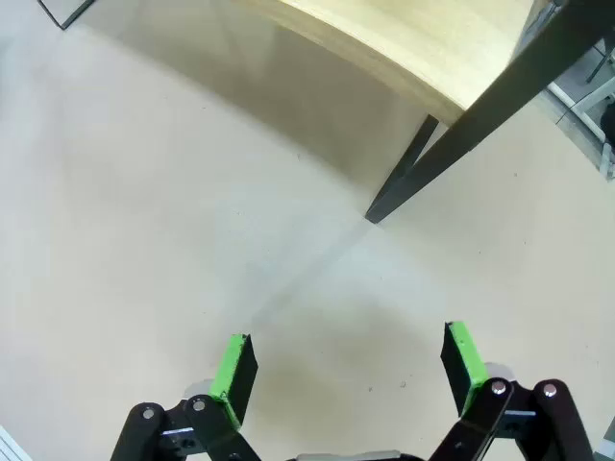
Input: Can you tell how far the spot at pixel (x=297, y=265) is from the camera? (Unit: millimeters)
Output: 259 mm.
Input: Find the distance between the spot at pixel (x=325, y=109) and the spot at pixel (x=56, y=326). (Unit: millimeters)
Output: 304 mm.
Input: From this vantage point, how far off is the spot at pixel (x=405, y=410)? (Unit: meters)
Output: 0.246 m.
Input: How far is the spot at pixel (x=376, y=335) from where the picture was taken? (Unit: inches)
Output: 10.0 in.
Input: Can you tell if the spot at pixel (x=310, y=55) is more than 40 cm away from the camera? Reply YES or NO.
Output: NO.
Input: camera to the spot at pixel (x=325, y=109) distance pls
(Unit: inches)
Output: 11.0 in.
